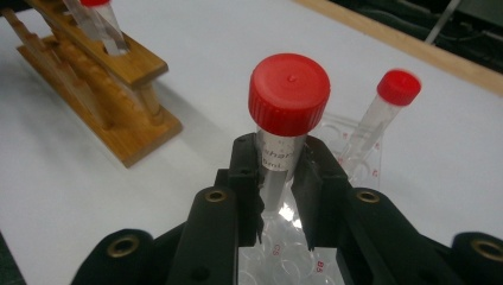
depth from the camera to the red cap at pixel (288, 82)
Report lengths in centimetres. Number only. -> 5
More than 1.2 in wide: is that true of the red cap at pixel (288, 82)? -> no
